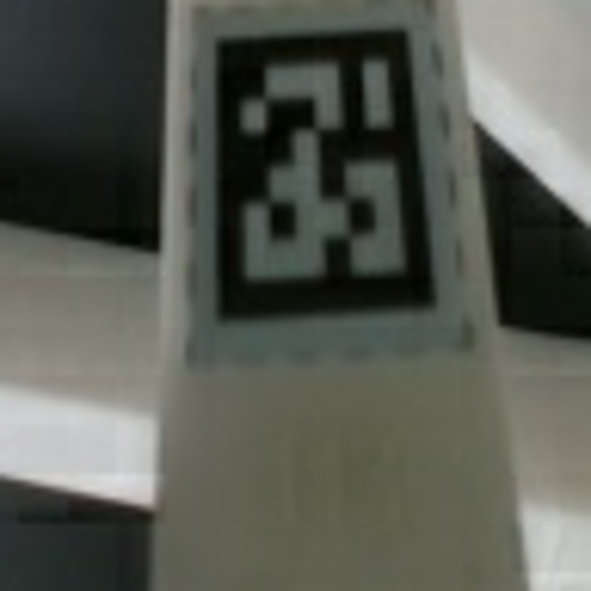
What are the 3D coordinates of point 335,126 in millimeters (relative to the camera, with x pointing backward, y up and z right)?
(-101, 10, 4)

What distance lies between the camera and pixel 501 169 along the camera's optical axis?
0.226m

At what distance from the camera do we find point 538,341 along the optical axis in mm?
245

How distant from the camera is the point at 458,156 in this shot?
0.100 m

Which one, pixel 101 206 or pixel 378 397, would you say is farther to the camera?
pixel 101 206

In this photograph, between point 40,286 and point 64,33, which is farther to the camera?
point 40,286

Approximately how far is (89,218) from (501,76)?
11.9 centimetres

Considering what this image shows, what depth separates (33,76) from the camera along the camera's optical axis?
0.234m

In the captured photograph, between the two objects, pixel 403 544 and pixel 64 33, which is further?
pixel 64 33

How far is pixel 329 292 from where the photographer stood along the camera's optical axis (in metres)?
0.094

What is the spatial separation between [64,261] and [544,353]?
0.123 m

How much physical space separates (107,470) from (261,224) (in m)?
0.154

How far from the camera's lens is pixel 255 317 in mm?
93

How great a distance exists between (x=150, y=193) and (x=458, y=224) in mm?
159

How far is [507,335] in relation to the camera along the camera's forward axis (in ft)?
0.806

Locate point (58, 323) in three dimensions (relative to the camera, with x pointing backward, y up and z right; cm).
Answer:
(-24.5, -0.4, -6.0)

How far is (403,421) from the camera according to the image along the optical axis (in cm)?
8.9

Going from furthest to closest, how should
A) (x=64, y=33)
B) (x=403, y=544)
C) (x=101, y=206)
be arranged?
(x=101, y=206) > (x=64, y=33) > (x=403, y=544)

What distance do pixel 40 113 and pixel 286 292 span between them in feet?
0.522

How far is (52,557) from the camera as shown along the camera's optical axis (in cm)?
32.2

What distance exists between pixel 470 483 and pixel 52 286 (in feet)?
0.592

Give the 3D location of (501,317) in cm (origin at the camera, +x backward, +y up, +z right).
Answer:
(-24.6, -0.3, 5.2)

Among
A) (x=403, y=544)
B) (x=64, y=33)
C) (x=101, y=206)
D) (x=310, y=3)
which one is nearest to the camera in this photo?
(x=403, y=544)
